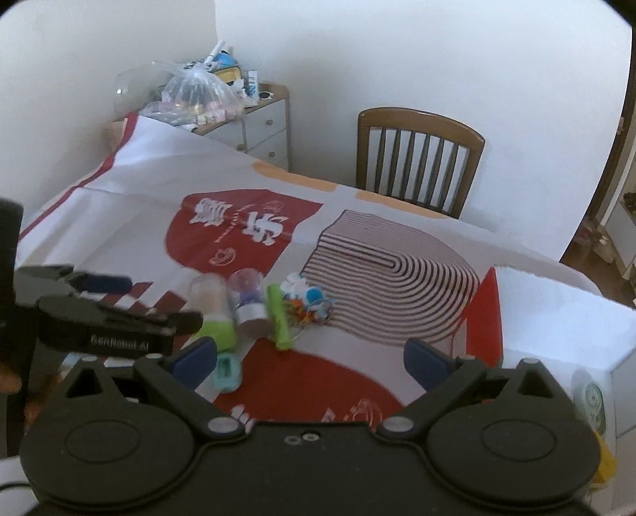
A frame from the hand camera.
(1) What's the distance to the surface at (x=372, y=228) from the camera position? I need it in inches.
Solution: About 16.8 inches from the camera.
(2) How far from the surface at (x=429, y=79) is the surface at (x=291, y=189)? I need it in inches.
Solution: About 28.7 inches, straight-line.
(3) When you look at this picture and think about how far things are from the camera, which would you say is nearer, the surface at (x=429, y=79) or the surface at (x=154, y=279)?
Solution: Going with the surface at (x=154, y=279).
